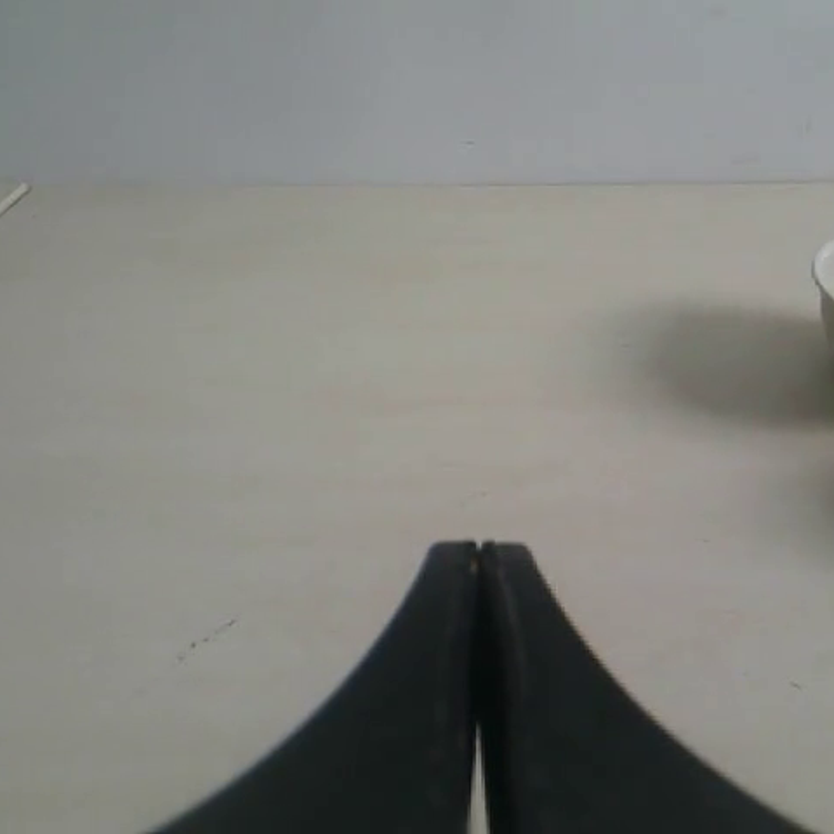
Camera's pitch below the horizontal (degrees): 38
